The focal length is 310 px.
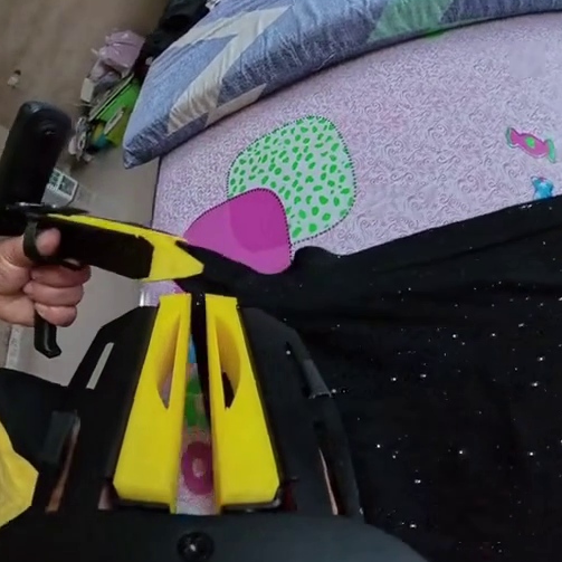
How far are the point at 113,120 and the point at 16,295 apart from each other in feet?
9.129

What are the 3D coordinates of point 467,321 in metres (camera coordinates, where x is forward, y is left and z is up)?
(0.152, -0.098, -0.018)

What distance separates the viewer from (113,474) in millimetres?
51

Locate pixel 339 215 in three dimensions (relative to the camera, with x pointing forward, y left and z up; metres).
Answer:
(0.218, -0.041, 0.045)

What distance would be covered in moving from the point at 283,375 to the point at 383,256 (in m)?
0.124

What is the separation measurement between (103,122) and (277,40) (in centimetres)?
293.4

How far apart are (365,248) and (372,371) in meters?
0.076

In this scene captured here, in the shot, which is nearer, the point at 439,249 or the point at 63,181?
the point at 439,249

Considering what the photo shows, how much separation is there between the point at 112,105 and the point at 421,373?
2998mm

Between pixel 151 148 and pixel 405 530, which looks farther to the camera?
pixel 151 148

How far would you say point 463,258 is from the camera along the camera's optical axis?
0.164 meters

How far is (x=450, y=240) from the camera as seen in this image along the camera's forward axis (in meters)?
0.172

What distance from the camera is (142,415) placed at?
0.065m

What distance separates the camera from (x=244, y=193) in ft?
0.880

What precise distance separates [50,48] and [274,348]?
316.3cm

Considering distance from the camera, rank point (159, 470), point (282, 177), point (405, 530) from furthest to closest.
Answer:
1. point (282, 177)
2. point (405, 530)
3. point (159, 470)

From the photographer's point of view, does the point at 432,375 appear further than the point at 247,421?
Yes

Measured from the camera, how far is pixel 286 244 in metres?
0.228

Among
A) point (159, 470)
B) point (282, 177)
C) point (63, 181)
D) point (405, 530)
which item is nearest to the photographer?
point (159, 470)

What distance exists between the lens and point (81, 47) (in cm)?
185.2

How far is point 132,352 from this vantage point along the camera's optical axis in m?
0.081

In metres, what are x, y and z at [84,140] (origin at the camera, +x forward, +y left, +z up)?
(2.444, 1.784, 1.409)

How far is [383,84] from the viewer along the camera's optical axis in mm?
242
